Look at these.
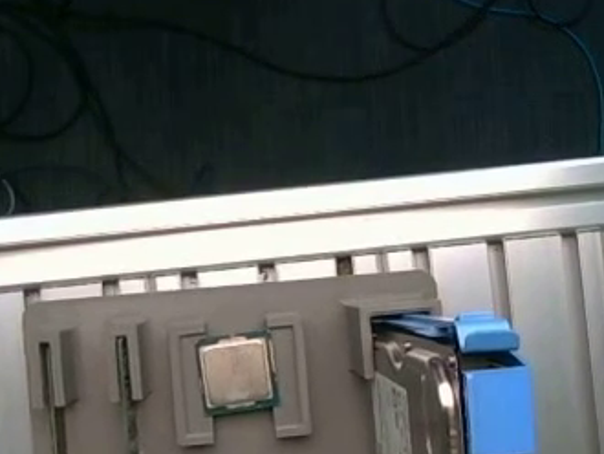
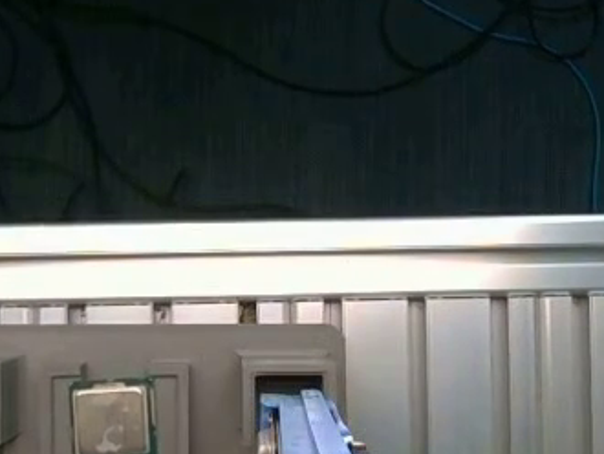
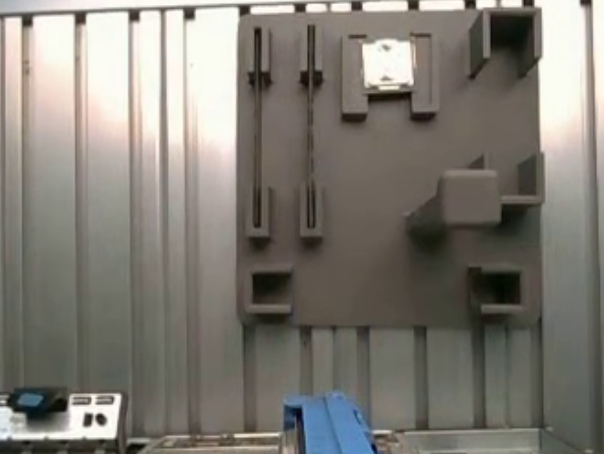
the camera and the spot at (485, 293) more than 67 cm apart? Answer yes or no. no
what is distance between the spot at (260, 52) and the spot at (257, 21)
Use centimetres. 3 cm
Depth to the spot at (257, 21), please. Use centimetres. 52 cm
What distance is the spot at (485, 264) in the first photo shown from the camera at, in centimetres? 38 cm
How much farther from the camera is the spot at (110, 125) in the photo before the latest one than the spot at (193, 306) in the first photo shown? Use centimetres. 79 cm
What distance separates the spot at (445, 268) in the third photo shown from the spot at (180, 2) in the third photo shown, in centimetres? 27 cm
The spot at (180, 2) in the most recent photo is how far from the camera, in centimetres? 53 cm
